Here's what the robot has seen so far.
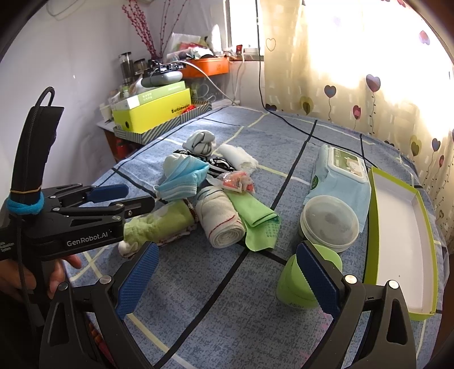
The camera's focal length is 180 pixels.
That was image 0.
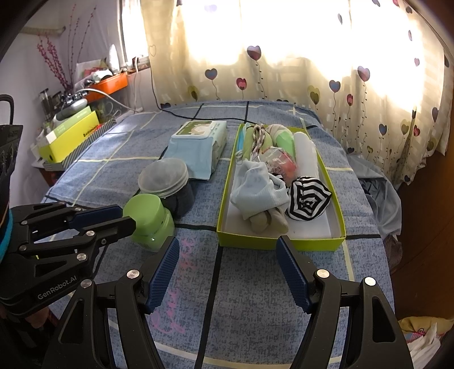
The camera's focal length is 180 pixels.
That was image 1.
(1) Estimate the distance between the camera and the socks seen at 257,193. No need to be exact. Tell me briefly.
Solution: Roughly 193 millimeters from the viewpoint.
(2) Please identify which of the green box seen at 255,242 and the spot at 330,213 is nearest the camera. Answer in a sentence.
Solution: The green box seen at 255,242 is closest.
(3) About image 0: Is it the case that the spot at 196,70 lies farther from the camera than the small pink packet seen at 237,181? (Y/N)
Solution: Y
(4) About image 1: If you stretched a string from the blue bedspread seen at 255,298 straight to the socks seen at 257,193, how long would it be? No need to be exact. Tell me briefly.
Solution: approx 116 millimeters
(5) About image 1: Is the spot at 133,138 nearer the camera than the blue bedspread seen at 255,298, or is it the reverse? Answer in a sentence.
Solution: The blue bedspread seen at 255,298 is closer.
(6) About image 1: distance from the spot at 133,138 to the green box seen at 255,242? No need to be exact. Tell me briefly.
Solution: Around 456 millimeters.
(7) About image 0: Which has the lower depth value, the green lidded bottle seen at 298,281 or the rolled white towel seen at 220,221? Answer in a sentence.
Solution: The green lidded bottle is closest.
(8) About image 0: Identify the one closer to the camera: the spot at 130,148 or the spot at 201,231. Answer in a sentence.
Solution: It's the spot at 201,231.
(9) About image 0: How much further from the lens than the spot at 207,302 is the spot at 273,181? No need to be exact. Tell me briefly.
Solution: Around 139 millimeters, I think.
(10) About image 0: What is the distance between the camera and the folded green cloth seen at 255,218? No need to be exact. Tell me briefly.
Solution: 216 millimeters from the camera.
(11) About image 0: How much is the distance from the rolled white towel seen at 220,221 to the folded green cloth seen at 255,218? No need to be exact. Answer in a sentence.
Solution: They're about 53 millimeters apart.
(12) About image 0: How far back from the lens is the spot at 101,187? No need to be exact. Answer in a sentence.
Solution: The depth is 172 millimeters.
